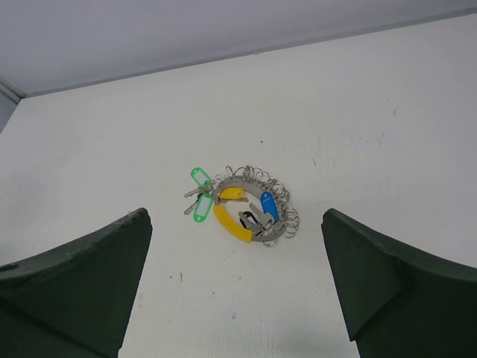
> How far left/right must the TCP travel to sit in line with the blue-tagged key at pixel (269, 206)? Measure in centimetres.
Something like 4.5 centimetres to the right.
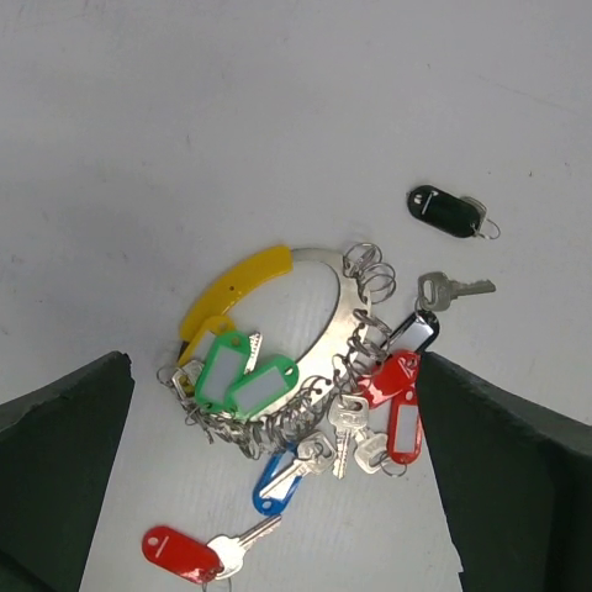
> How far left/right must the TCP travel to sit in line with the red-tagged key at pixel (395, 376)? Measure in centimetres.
Something like 7.4 centimetres to the right.
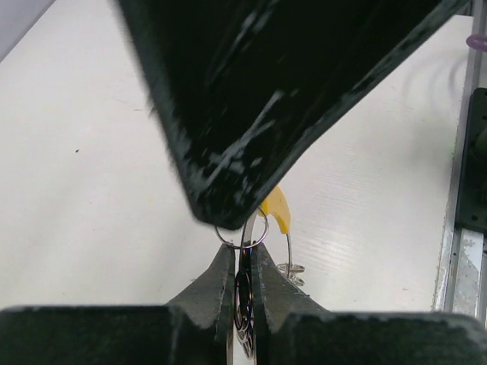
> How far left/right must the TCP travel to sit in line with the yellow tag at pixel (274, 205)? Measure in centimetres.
Something like 1.4 centimetres to the right.
